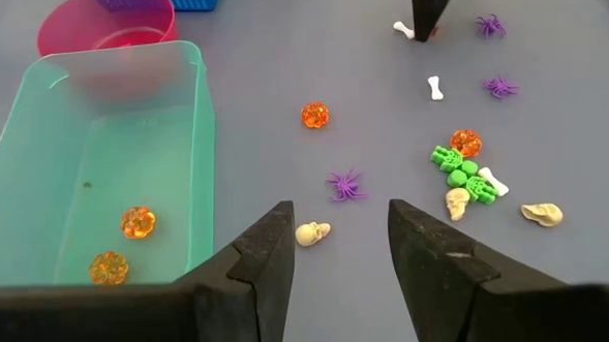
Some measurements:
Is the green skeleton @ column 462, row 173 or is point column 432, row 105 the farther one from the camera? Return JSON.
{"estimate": "point column 432, row 105"}
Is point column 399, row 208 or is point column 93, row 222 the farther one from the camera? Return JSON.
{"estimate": "point column 93, row 222"}
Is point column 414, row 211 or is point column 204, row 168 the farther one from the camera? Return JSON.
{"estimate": "point column 204, row 168"}
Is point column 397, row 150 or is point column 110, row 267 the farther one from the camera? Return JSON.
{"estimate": "point column 397, row 150"}
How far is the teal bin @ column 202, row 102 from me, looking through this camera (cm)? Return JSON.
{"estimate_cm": 25.0}
